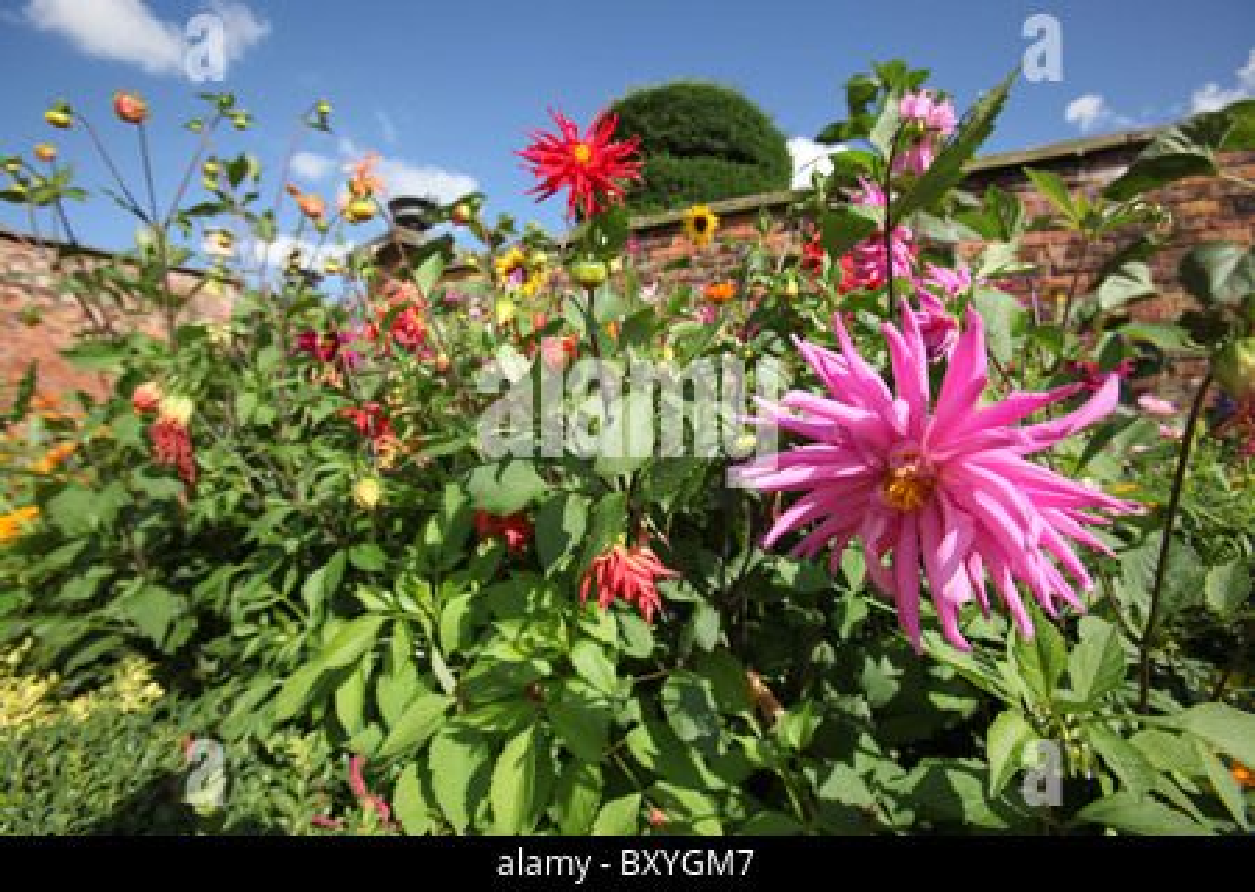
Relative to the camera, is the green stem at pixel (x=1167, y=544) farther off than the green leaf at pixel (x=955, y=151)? yes
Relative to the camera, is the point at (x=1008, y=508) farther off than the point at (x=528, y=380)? no
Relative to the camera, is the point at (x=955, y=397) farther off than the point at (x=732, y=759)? no
